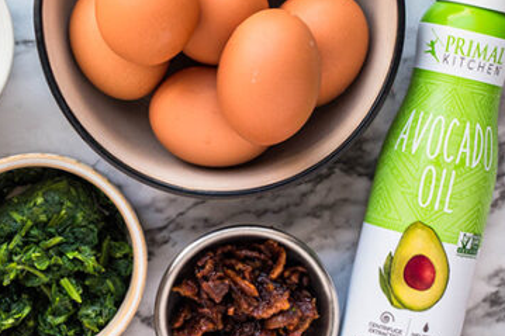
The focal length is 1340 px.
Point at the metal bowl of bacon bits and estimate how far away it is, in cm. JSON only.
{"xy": [246, 315], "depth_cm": 57.2}
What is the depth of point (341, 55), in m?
0.53
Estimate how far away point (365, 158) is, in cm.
59.7
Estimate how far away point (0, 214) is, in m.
0.59
